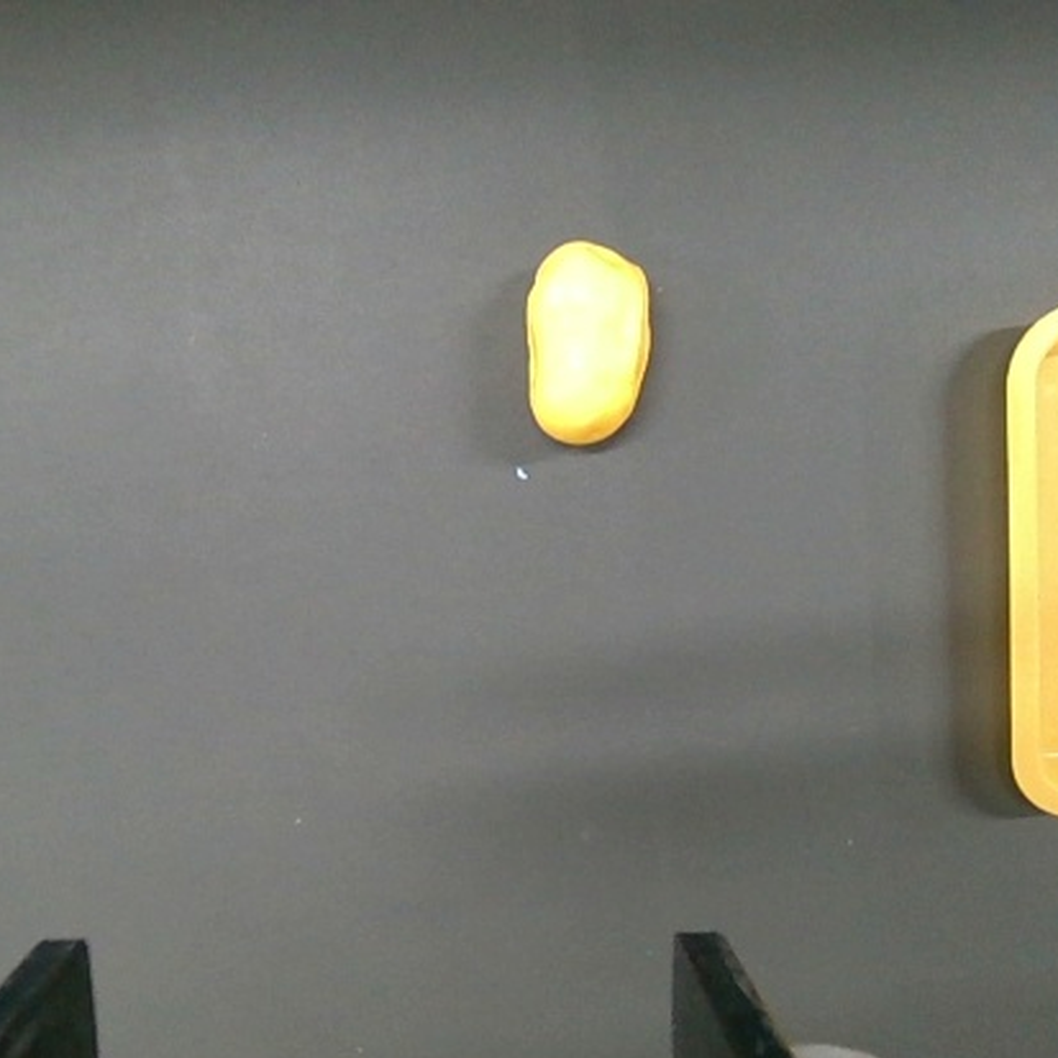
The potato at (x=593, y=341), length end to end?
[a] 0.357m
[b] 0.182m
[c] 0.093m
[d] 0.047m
c

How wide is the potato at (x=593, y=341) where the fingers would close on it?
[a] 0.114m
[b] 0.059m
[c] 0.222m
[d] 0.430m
b

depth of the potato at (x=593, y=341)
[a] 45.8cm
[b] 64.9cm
a

